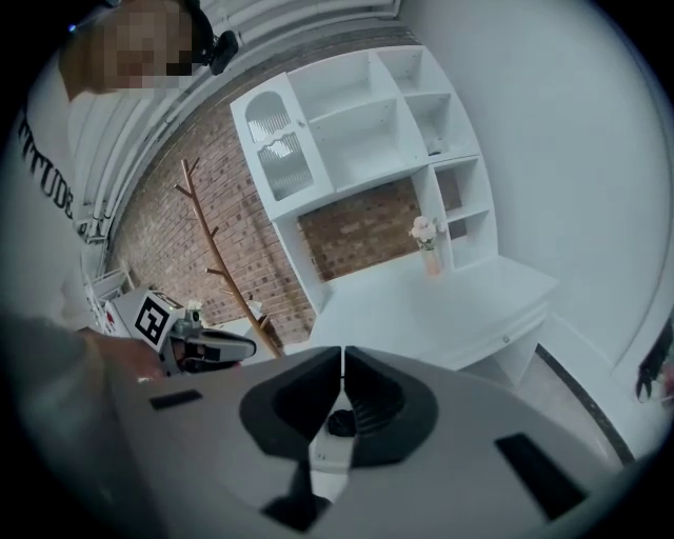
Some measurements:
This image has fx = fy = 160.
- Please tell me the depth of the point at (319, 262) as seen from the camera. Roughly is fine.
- around 1011 mm
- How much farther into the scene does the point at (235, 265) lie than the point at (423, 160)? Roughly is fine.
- around 519 mm
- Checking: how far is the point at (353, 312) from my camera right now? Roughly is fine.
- around 705 mm
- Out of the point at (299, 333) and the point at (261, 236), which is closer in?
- the point at (261, 236)
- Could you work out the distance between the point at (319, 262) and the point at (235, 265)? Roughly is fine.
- around 650 mm
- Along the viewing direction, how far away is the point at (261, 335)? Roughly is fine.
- around 725 mm
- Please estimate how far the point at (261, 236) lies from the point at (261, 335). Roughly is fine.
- around 618 mm
